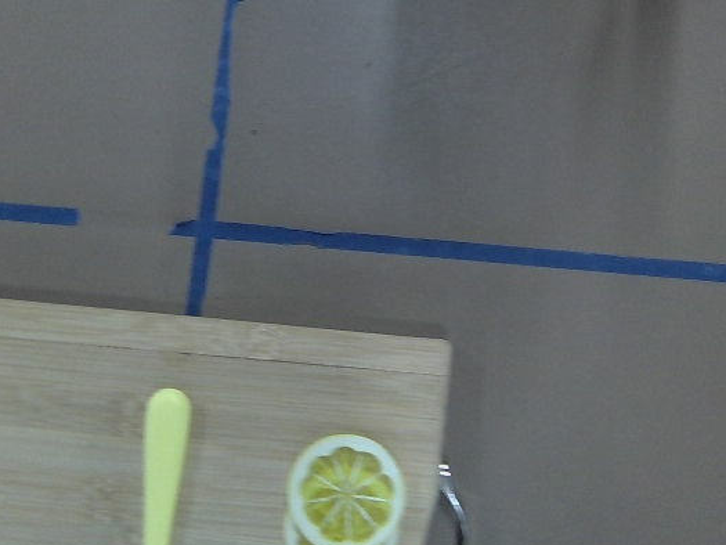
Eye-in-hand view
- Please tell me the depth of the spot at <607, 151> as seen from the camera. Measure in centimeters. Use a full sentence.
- From where the picture was taken, the spot at <607, 151> is about 35.0 cm away.
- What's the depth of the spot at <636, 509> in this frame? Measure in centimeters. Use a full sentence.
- The spot at <636, 509> is at a depth of 33.9 cm.
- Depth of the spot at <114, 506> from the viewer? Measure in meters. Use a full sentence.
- In this image, the depth of the spot at <114, 506> is roughly 0.322 m.
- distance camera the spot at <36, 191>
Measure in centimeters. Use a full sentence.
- Measured from the camera, the spot at <36, 191> is 35.0 cm away.
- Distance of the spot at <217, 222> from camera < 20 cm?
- No
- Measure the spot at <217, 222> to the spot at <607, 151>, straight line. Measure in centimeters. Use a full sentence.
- In the real scene, the spot at <217, 222> and the spot at <607, 151> are separated by 21.6 cm, point to point.
